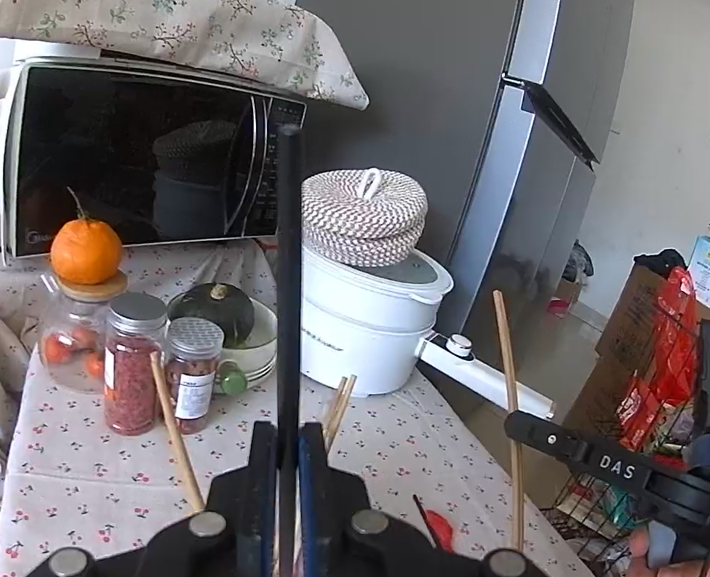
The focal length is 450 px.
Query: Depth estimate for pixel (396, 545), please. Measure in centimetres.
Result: Looks like 6.9 centimetres.
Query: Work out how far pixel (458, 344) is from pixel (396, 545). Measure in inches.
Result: It comes to 21.3 inches.
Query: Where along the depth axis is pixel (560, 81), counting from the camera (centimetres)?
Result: Estimated at 68.9 centimetres.
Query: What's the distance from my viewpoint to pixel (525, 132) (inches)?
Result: 26.0 inches from the camera.
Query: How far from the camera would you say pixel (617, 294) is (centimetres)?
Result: Its depth is about 258.2 centimetres.
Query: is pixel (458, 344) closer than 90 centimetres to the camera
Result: yes
